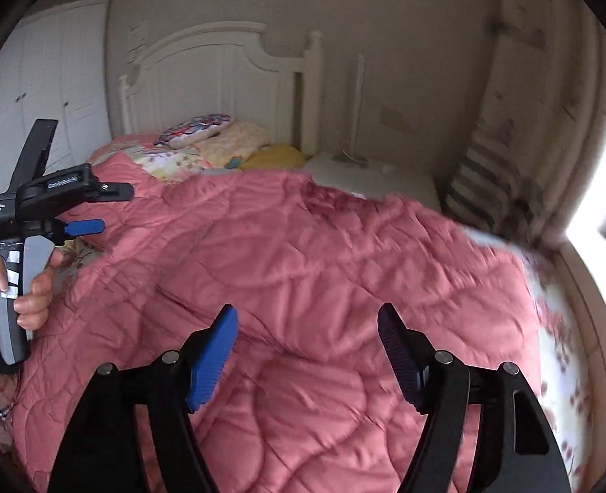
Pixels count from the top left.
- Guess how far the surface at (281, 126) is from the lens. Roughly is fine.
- Estimated at 103 centimeters.
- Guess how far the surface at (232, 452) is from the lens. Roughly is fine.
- Estimated at 11 centimeters.
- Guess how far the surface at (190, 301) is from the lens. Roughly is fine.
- Estimated at 20 centimeters.
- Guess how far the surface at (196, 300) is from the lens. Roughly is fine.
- Estimated at 20 centimeters.
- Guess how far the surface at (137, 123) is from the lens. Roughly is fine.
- Estimated at 134 centimeters.
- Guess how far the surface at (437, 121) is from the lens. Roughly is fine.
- Estimated at 79 centimeters.
